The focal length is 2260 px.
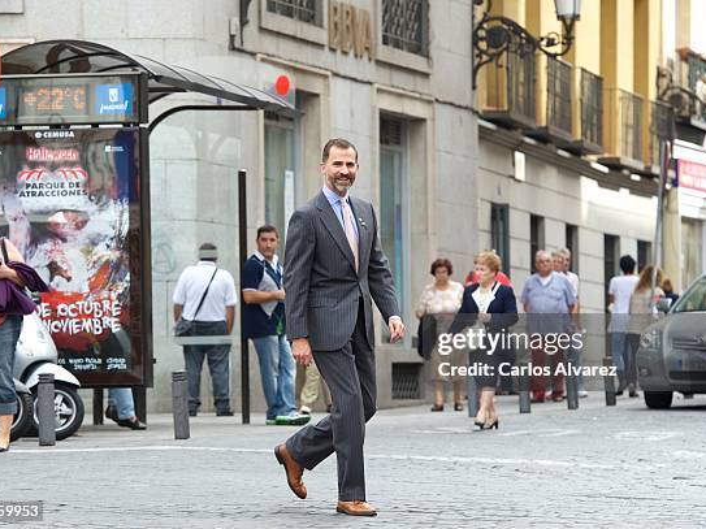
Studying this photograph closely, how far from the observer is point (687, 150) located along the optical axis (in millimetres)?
35786

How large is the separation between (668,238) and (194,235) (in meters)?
21.0

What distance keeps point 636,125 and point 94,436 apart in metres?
22.5

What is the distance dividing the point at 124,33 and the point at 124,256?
17.4 feet

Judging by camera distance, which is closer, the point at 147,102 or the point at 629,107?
the point at 147,102

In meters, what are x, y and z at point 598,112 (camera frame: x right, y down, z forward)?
(3.99, -2.47, 36.66)

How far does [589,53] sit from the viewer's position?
1458 inches

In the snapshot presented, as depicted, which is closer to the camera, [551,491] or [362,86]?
[551,491]

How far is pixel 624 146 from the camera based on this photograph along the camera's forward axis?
38.3m

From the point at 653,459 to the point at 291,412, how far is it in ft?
18.6

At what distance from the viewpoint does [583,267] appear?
36878 millimetres

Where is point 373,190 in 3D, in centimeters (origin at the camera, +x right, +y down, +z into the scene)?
(25, -90, 2742)

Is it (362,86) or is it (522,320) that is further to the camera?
(362,86)

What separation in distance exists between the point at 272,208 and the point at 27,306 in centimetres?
980

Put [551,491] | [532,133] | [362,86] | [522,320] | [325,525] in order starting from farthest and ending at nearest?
[532,133] > [362,86] > [522,320] > [551,491] > [325,525]

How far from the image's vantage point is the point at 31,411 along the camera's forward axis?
17029mm

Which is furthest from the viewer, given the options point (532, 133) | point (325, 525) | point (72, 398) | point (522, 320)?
point (532, 133)

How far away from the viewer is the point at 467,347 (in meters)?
22.1

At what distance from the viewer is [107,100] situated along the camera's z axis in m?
18.4

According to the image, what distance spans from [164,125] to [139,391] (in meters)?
4.48

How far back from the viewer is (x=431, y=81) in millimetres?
29095

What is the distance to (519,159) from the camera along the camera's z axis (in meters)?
33.2

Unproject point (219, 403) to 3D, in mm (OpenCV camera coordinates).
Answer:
(-1310, 1361, 22093)
